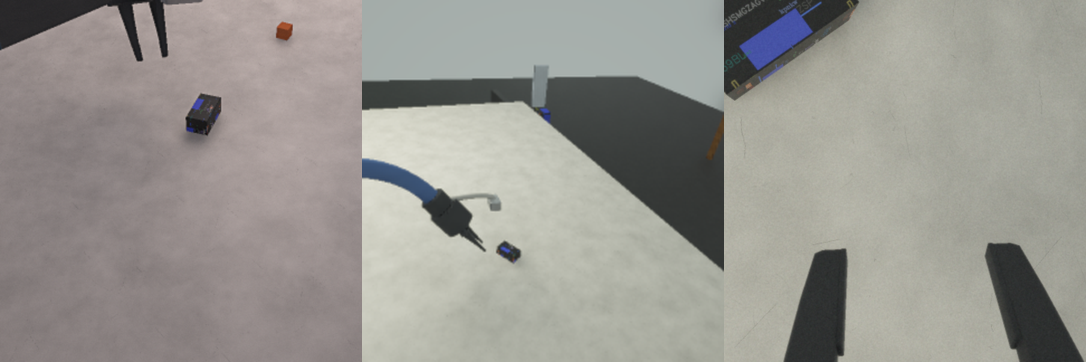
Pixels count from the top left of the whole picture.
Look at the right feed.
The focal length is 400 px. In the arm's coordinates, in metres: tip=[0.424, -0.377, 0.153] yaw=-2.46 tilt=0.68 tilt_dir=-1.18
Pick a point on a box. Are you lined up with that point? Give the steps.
Box: pixel (764, 14)
Spot straight below the gripper: (857, 199)
Offset right in the image ~ -0.038 m
Offset up in the image ~ 0.079 m
Image right, in the arm's axes = (cos(yaw), sin(yaw)) = (cos(-2.46), sin(-2.46)) = (-0.777, -0.630)
Image up, in the arm's axes = (-sin(yaw), cos(yaw)) = (0.630, -0.777)
Move = offset right * image right + offset up * image up = -0.038 * (-0.777, -0.630) + 0.079 * (0.630, -0.777) = (0.079, -0.037) m
Target = tip + move = (0.424, -0.377) + (0.079, -0.037) = (0.503, -0.414) m
Length of the move = sqrt(0.079**2 + (-0.037)**2) = 0.087 m
Lined up (within 0.02 m)? 0.087 >= 0.02, so no
